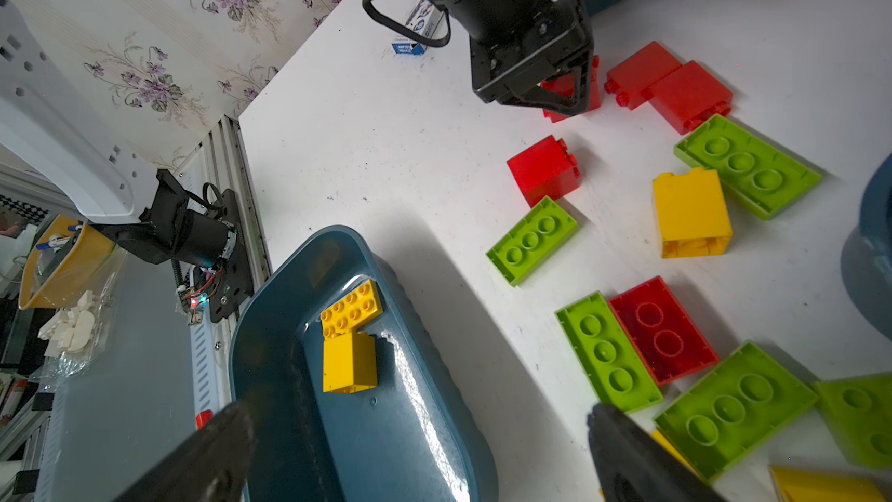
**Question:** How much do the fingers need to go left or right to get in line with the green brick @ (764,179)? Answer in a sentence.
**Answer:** To be in line with the green brick @ (764,179), the fingertips should slide 8.2 inches to the right.

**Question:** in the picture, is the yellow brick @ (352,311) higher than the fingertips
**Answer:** Yes.

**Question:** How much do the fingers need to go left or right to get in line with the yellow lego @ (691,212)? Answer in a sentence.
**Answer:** To be in line with the yellow lego @ (691,212), the fingertips should slide 6.3 inches to the right.

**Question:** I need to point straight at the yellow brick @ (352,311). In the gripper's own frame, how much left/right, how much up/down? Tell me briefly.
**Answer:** You'd move 2.2 inches to the left and 5.1 inches down.

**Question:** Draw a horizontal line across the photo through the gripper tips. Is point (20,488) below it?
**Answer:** Yes.

